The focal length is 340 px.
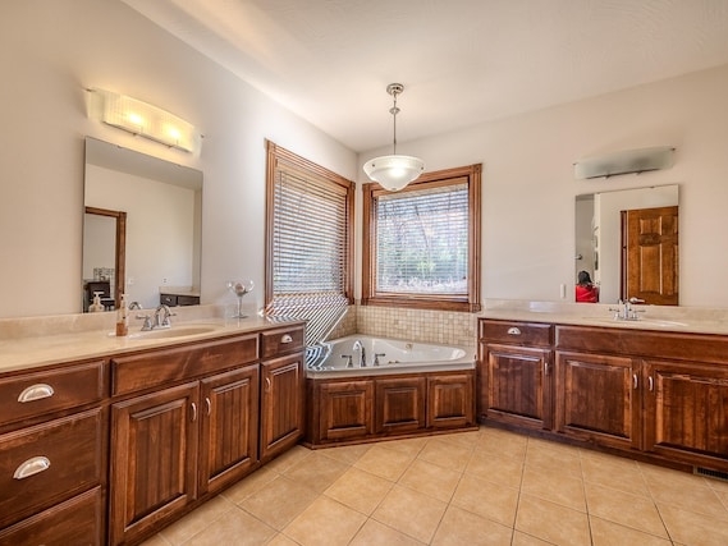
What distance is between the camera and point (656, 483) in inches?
81.7

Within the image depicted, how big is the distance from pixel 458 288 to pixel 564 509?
2.00m

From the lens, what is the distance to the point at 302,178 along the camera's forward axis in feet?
10.8

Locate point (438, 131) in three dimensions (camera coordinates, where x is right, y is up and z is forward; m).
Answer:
(0.77, 1.48, 3.51)

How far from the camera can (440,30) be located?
2.07m

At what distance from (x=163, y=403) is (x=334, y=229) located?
2.55 m

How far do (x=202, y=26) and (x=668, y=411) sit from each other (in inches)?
150

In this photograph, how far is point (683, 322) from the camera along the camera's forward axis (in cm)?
250

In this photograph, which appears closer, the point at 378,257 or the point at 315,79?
the point at 315,79

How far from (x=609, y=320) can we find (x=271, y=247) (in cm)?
273

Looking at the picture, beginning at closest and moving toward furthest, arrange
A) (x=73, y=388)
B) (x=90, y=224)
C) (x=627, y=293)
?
1. (x=73, y=388)
2. (x=90, y=224)
3. (x=627, y=293)

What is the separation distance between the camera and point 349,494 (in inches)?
75.6

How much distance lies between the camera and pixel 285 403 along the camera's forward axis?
7.48ft

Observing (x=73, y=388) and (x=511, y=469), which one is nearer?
(x=73, y=388)

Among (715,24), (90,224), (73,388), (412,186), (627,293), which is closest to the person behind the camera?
(73,388)

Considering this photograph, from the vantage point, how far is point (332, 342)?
345 cm

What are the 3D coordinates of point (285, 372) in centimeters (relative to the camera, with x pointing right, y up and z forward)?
(-54, -68, 228)

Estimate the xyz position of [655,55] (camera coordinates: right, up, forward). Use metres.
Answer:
(2.02, 1.51, 2.37)

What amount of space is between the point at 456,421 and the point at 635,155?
2.57 meters

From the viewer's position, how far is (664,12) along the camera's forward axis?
1.98m

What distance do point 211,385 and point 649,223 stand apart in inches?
133

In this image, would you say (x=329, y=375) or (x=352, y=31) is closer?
(x=352, y=31)

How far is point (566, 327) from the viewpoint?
2.52m
